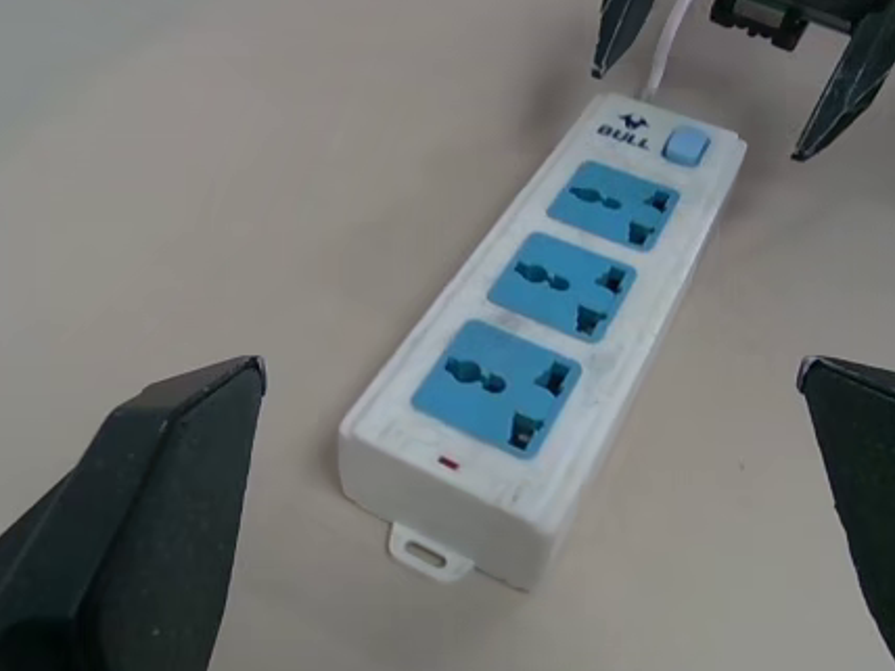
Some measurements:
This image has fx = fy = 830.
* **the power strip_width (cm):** 6
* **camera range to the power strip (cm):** 20
